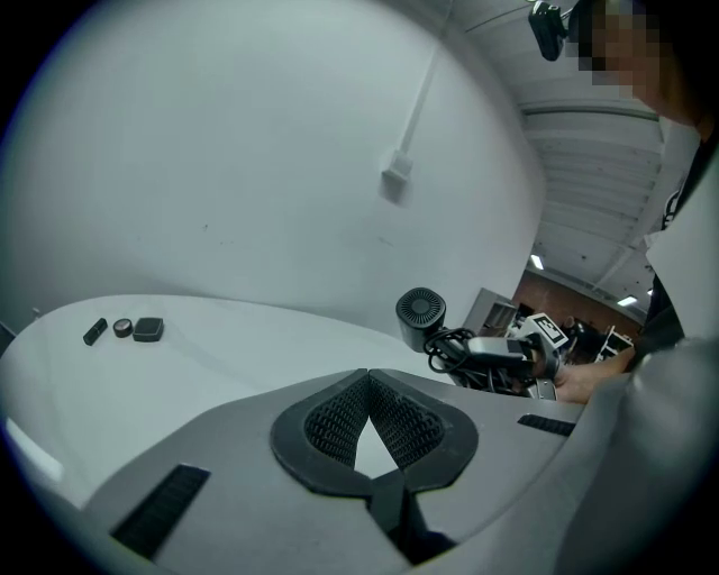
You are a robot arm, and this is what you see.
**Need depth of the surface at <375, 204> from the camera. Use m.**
Its depth is about 0.568 meters.

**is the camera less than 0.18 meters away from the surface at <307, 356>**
No

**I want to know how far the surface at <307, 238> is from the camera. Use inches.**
The camera is 20.5 inches from the surface at <307, 238>.

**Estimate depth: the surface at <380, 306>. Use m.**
I'd estimate 0.755 meters.

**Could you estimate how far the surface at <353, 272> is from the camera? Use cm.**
It's roughly 63.5 centimeters from the lens.

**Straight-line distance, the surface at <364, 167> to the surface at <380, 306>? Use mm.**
Roughly 553 millimeters.

